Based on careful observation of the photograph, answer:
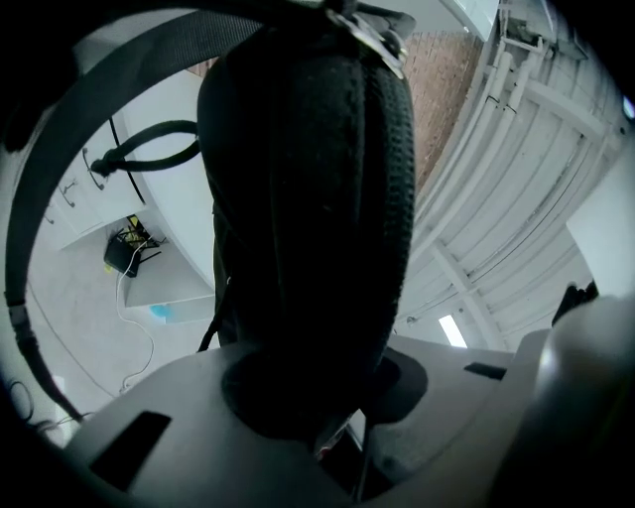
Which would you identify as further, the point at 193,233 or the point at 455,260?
the point at 455,260

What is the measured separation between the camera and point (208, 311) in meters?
0.715

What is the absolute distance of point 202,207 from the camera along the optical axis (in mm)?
511

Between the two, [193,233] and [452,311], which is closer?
[193,233]

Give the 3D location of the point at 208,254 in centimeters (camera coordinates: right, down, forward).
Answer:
(-43.5, 0.5, 51.7)

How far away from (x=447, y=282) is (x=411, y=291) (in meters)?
0.572

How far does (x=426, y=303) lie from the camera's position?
1687mm

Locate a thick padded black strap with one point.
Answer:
(159, 71)

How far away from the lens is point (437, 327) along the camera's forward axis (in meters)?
1.493

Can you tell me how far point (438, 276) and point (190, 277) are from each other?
2.227 metres

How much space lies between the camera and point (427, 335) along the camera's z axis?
64.67 inches

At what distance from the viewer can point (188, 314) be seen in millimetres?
707

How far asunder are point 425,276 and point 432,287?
6.46 inches

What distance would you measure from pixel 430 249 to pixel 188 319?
2.354 m

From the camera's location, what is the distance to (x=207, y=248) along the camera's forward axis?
0.512m

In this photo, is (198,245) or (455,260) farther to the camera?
(455,260)

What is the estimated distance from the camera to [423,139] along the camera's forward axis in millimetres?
861

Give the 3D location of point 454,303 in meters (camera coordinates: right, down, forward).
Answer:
(1.550, 0.569, 1.311)
